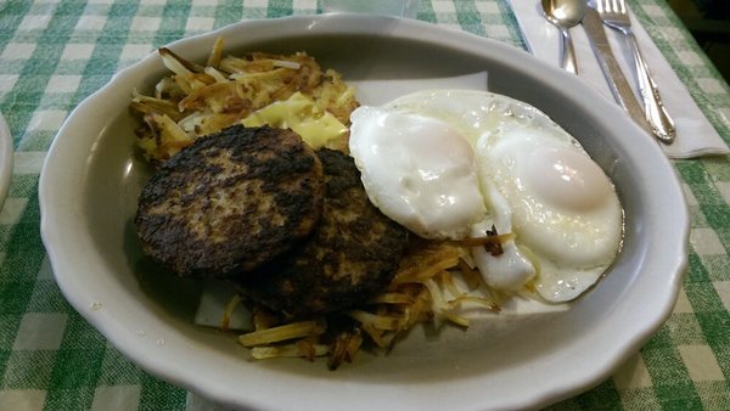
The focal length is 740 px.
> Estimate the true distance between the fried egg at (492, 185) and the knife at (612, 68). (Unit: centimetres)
15.4 centimetres
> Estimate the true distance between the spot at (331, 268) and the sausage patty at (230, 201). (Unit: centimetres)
5.2 centimetres
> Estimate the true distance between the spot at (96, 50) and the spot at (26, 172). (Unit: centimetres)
11.2 centimetres
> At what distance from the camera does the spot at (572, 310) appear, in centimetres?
33.5 centimetres
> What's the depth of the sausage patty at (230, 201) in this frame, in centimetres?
31.6 centimetres
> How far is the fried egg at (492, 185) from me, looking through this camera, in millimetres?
364 millimetres
